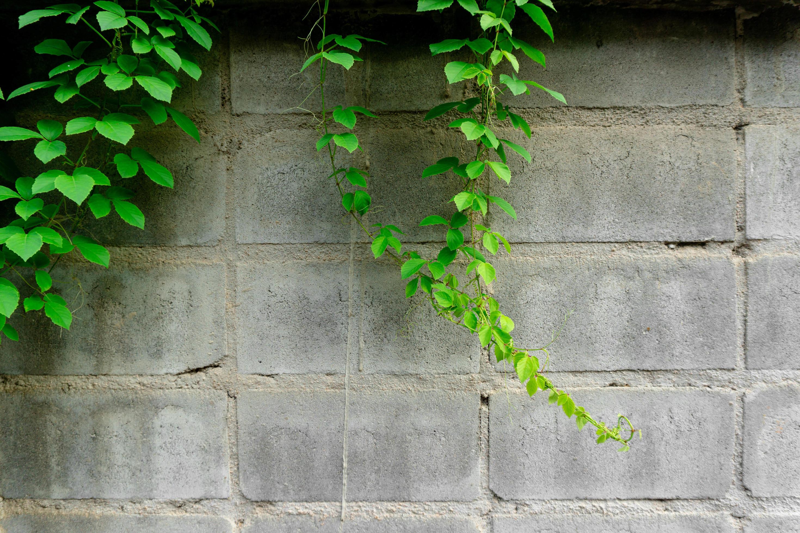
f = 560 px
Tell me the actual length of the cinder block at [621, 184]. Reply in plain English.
That's around 38.5 cm.
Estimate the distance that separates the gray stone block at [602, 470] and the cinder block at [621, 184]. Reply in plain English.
About 46.5 cm, straight-line.
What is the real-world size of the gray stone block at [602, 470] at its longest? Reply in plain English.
I'd put the gray stone block at [602, 470] at 39.5 cm.
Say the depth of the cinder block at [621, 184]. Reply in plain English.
The depth is 89.3 cm.
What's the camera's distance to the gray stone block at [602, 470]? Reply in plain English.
I'd estimate 90.6 cm.
